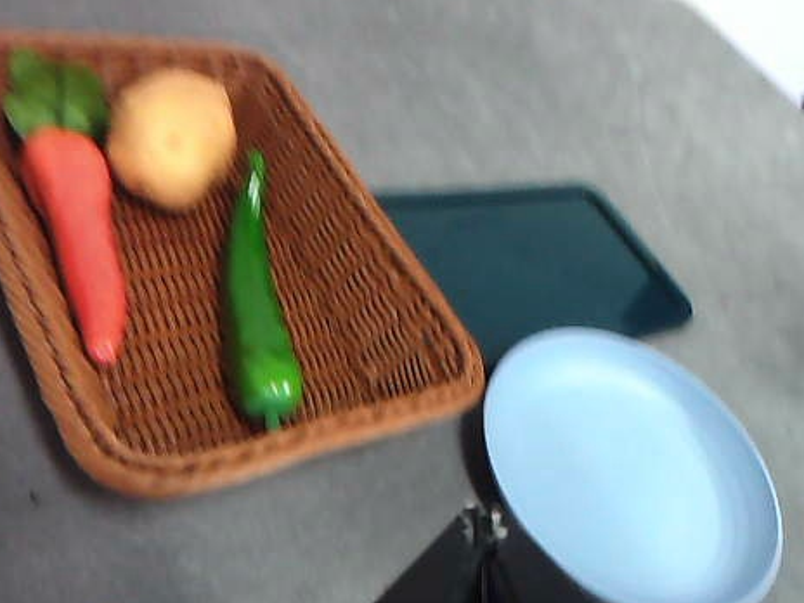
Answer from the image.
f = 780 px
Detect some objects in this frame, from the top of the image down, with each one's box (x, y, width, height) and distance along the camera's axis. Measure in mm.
yellow potato: [107, 68, 130, 143], 415 mm
red carrot: [23, 126, 105, 240], 390 mm
green chili pepper: [224, 151, 79, 279], 363 mm
dark green tray: [379, 185, 312, 181], 568 mm

